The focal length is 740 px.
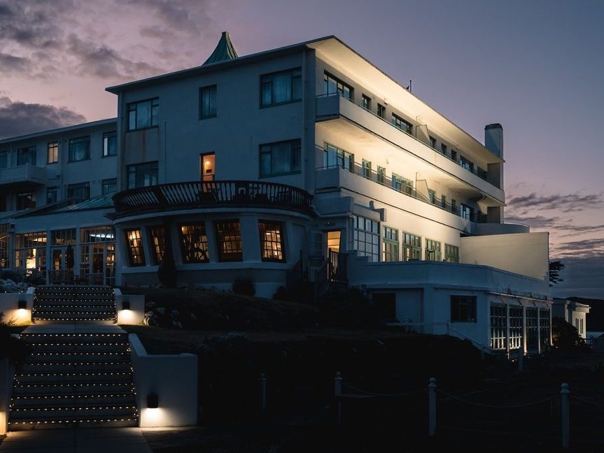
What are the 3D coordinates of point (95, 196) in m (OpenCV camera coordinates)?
(-14.14, -2.07, 50.59)

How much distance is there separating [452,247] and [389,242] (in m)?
13.5

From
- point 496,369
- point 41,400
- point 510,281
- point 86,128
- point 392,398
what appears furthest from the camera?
point 86,128

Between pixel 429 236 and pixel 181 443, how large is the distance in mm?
39369

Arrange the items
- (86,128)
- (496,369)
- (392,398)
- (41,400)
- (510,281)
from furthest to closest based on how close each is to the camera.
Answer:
(86,128), (510,281), (496,369), (392,398), (41,400)

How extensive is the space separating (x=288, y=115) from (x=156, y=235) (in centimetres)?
908

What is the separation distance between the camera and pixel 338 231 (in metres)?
37.5

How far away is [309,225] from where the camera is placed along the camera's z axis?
36800 millimetres

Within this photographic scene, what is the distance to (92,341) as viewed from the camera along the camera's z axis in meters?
17.8

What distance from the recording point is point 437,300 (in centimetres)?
3403

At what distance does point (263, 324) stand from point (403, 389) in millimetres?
6158

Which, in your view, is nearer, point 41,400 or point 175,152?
point 41,400

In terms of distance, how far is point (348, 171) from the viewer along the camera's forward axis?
125ft

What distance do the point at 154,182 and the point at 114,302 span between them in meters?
19.8

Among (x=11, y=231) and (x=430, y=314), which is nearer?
(x=430, y=314)

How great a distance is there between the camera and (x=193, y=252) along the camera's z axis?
1361 inches

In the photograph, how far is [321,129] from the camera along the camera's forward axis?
38.2 m

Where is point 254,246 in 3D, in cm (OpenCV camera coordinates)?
(-213, 91, 3346)

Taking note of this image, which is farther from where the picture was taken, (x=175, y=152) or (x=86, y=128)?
(x=86, y=128)

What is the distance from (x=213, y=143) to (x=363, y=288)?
1219 cm

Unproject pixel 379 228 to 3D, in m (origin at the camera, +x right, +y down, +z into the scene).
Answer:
(4.35, 0.11, 41.83)

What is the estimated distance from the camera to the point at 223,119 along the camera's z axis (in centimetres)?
4004

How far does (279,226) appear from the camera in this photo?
114 feet
